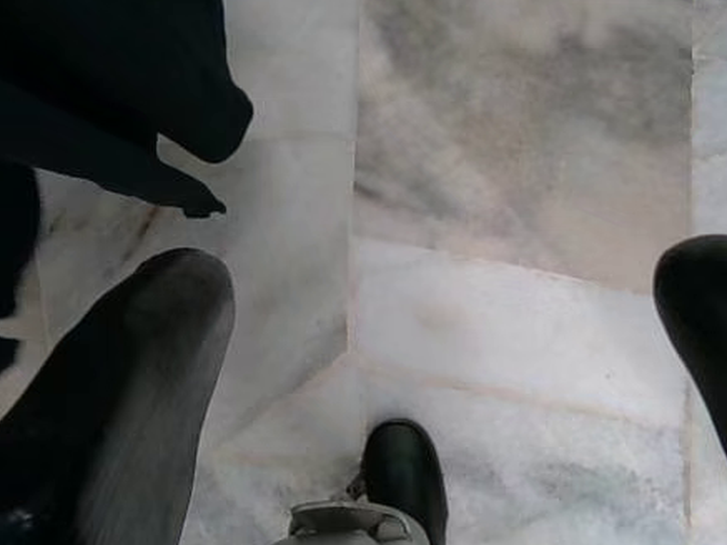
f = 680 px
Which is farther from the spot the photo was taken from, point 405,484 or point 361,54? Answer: point 361,54
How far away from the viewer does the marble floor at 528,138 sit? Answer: approximately 63.5cm
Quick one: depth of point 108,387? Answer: approximately 6.7cm
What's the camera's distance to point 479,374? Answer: approximately 62.0cm
